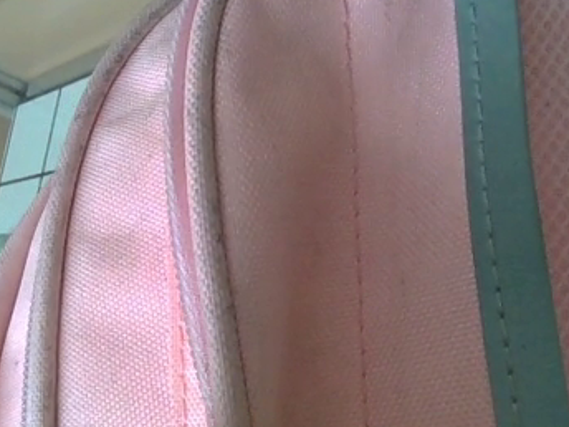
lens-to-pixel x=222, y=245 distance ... 9cm
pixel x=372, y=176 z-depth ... 11cm
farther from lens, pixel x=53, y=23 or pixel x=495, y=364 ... pixel x=53, y=23
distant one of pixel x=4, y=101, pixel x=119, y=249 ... pixel x=4, y=101
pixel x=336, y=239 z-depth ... 11cm
